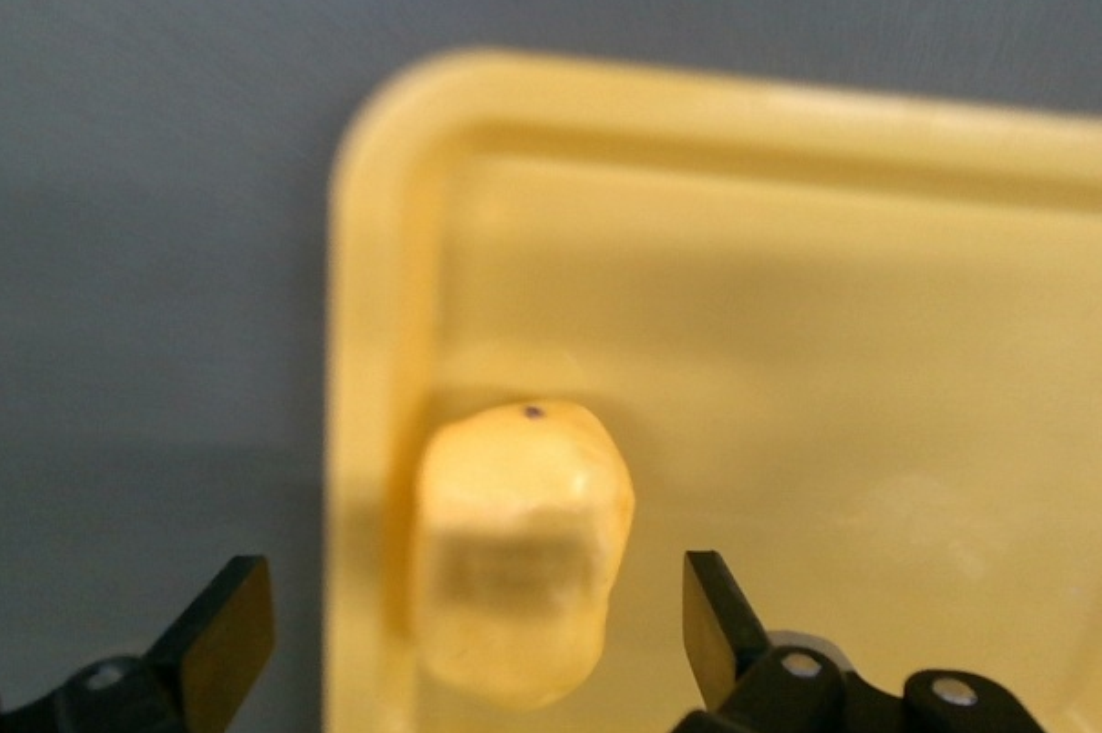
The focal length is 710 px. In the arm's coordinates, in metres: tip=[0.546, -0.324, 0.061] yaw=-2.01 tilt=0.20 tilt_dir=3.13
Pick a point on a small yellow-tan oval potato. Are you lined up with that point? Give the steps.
Small yellow-tan oval potato: pixel (524, 542)
Going straight down, the gripper lands at: (478, 564)
Offset right in the picture ~ 0.012 m
Offset up in the picture ~ 0.006 m
Picture right, in the arm's axes = (cos(yaw), sin(yaw)) = (cos(-2.01), sin(-2.01)) = (-0.425, -0.905)
Picture up, in the arm's axes = (-sin(yaw), cos(yaw)) = (0.905, -0.425)
Move = offset right * picture right + offset up * picture up = 0.012 * (-0.425, -0.905) + 0.006 * (0.905, -0.425) = (0.000, -0.013) m
Target = tip + move = (0.546, -0.324) + (0.000, -0.013) = (0.546, -0.337) m
Length of the move = sqrt(0.000**2 + (-0.013)**2) = 0.013 m
Lined up (within 0.02 m)? 0.013 < 0.02, so yes
